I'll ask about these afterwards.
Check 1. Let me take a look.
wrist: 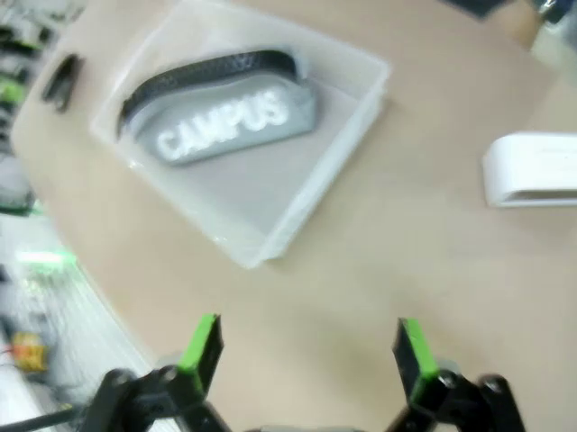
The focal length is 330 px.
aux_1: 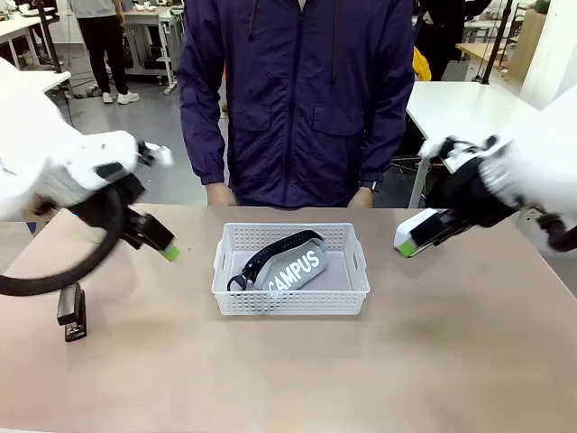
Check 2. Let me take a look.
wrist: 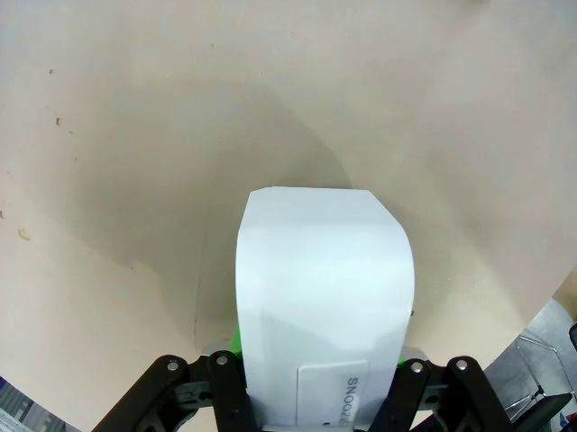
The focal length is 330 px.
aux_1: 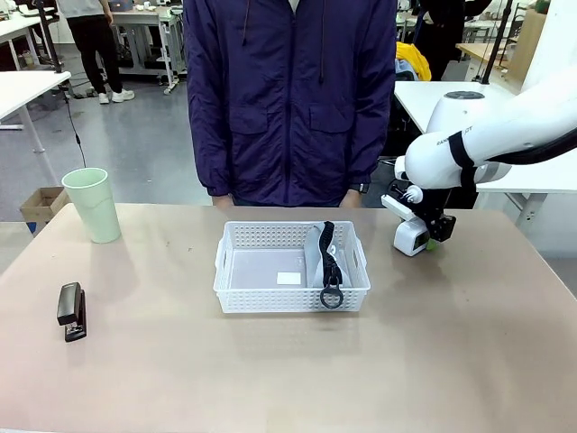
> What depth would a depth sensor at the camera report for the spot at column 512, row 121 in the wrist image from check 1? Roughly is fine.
Estimated at 11 inches.
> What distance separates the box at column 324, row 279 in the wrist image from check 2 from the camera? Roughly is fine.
I'd estimate 3 inches.
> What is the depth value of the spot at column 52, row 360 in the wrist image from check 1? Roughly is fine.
Looks like 25 inches.
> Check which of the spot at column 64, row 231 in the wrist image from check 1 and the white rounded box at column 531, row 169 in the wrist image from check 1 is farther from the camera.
The spot at column 64, row 231 in the wrist image from check 1 lies farther out.
